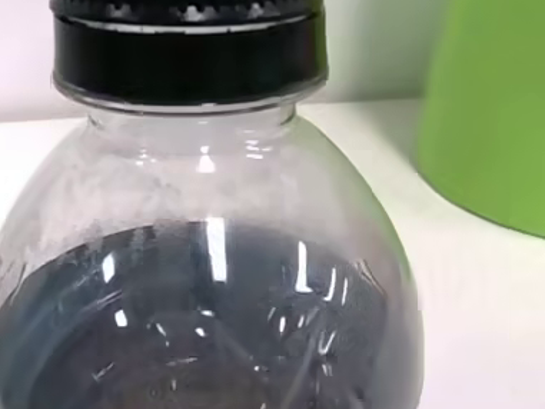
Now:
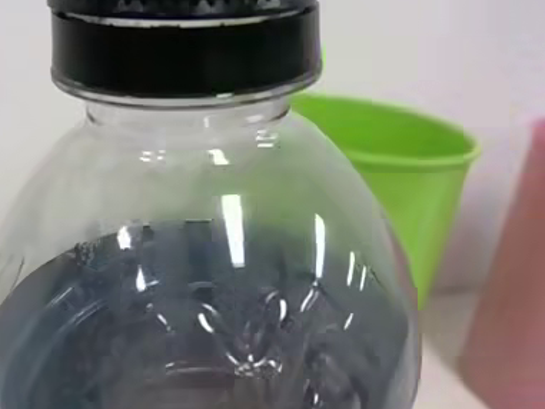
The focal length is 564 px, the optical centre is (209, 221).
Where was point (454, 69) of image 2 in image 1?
out of view
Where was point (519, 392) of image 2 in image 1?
out of view
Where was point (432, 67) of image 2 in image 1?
out of view
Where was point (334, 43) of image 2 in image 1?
out of view
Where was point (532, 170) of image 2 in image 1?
out of view
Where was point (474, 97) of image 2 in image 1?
out of view
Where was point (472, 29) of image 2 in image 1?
out of view
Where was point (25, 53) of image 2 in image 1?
out of view
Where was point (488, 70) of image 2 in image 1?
out of view
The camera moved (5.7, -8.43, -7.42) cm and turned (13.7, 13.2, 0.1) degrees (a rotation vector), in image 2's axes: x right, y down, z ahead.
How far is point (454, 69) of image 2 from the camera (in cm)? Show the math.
Same point in image 1: out of view, so can't triangulate
Estimated depth ≈ 50.7 cm
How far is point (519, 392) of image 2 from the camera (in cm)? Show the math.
Same point in image 1: out of view, so can't triangulate
Estimated depth ≈ 43.2 cm
